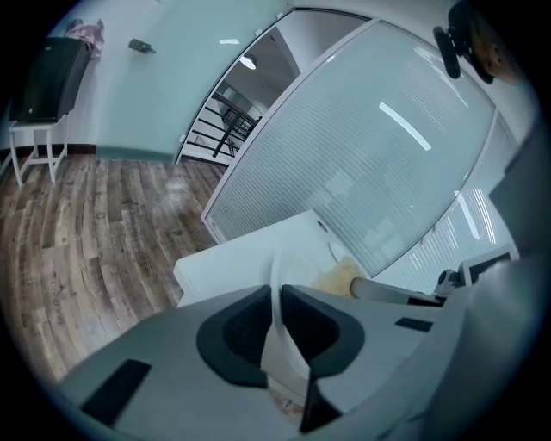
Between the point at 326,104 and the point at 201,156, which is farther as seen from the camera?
the point at 201,156

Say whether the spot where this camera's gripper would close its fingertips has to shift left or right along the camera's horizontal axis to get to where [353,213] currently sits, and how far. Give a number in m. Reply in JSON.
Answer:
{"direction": "right", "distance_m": 0.382}

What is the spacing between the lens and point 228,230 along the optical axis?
95.6 centimetres

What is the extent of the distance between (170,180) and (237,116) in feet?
4.37

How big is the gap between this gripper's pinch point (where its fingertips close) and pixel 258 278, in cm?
4.2

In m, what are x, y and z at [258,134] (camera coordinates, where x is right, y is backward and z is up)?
(-0.096, -0.738, 0.519)

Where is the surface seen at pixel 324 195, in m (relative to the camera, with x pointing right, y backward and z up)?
(0.255, -0.630, 0.106)

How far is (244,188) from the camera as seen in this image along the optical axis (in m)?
0.83

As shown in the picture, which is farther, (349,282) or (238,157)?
(238,157)

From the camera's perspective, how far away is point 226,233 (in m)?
0.97

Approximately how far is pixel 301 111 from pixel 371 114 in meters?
0.37

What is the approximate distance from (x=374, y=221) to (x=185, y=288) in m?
0.72

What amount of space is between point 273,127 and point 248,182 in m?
0.38

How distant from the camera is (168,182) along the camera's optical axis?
1.05 m

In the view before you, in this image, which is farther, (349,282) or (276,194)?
(276,194)

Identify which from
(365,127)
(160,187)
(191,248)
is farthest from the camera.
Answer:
(160,187)

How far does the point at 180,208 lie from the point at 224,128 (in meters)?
1.56

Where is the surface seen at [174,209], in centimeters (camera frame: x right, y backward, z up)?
(-82.4, -92.0, 5.9)

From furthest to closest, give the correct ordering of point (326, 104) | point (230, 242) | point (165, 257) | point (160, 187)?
point (160, 187)
point (165, 257)
point (326, 104)
point (230, 242)

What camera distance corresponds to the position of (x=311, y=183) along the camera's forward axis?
65.0cm

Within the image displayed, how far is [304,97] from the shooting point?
58.3cm

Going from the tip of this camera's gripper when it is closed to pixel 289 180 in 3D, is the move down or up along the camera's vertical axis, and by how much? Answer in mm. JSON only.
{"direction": "up", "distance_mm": 255}

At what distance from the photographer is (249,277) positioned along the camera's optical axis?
0.13 m

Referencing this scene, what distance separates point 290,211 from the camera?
0.72 metres

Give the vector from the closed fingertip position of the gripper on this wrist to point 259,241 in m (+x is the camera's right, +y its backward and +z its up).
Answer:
(-0.028, -0.068, 0.019)

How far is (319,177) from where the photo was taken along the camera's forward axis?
627mm

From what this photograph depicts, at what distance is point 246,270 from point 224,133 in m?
2.27
